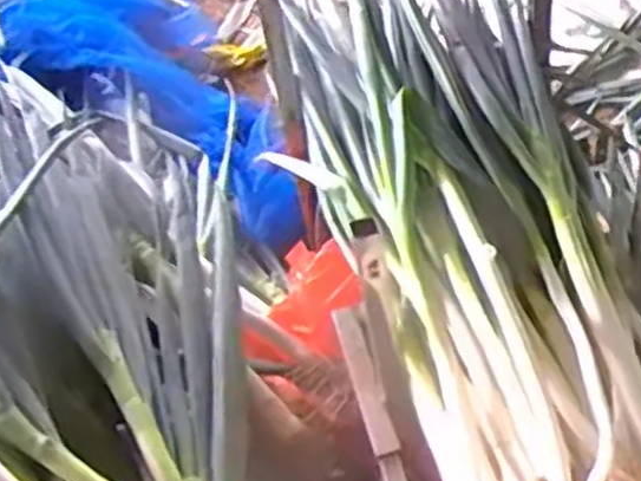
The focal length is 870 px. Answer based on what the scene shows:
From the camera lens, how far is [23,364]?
0.89m

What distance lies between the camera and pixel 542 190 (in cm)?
82.8

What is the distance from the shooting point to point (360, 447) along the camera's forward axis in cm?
89.5

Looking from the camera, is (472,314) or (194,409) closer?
(472,314)

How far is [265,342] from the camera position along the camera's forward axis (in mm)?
1009

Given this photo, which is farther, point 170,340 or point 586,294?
point 170,340

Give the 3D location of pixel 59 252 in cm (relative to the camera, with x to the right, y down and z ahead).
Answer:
(-29.5, 1.2, 107.0)

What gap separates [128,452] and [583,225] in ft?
1.65

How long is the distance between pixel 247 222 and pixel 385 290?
50.8 cm

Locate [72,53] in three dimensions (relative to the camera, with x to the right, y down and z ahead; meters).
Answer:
(-0.417, -0.322, 1.567)

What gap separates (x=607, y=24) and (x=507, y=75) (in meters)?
0.70

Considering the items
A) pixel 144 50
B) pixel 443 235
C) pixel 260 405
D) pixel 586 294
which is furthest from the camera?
pixel 144 50

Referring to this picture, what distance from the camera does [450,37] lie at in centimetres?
99.8

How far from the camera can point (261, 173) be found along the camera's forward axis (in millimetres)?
1282

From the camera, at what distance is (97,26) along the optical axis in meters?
1.63

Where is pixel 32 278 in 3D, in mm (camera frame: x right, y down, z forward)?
(-315, 41, 1039)

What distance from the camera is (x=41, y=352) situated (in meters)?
0.89

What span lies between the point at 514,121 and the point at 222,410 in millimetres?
436

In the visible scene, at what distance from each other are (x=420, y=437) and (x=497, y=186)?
0.26 meters

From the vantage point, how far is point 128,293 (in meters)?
1.05

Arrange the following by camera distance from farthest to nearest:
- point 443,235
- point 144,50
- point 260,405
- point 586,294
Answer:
point 144,50 → point 260,405 → point 443,235 → point 586,294

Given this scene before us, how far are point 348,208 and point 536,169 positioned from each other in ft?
0.63
